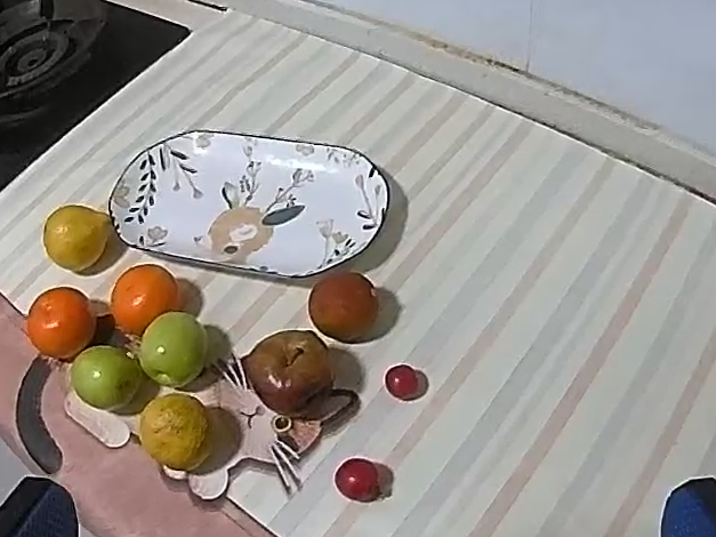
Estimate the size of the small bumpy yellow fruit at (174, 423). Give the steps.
Actual size ≈ 5.7 cm
Edge pixels: (174, 393), (174, 470)
Size in the image = 470 - 393 = 77 px
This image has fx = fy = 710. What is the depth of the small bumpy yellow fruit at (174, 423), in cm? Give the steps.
Depth = focal length × actual size / size in the image = 710 × 5.7 / 77 = 52.6 cm
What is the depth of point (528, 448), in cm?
51.2
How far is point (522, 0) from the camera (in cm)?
62.0
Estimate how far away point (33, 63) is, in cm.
84.7
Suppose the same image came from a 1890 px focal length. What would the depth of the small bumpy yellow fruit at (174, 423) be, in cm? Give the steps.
Depth = focal length × actual size / size in the image = 1890 × 5.7 / 77 = 139.9 cm
